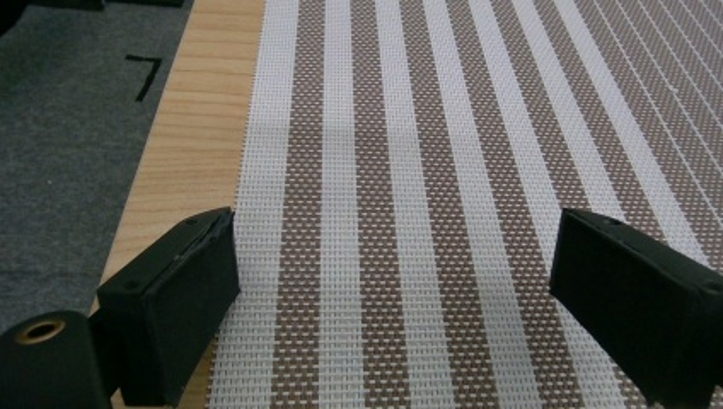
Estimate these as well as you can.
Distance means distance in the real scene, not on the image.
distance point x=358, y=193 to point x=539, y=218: 2.4 inches
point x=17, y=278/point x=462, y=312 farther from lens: Point x=17, y=278
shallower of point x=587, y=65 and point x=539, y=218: Point x=539, y=218
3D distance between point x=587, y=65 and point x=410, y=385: 6.0 inches
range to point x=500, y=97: 5.7 inches
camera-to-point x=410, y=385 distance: 3.7 inches
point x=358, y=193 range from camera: 4.7 inches
